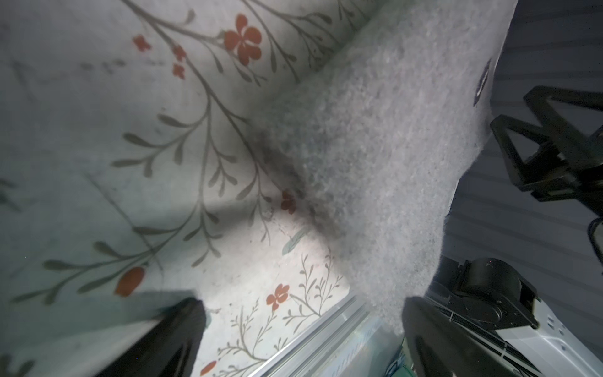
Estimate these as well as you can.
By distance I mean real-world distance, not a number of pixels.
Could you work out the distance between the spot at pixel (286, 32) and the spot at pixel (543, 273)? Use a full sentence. The distance separating the spot at pixel (286, 32) and the spot at pixel (543, 273) is roughly 72.0 cm.
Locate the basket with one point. I can't tell, because I don't see any basket.
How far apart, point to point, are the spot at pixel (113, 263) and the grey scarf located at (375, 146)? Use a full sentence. The straight-line distance between the spot at pixel (113, 263) and the grey scarf located at (375, 146) is 10.0 cm.
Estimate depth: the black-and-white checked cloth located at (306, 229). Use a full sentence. I can't find the black-and-white checked cloth in this picture.
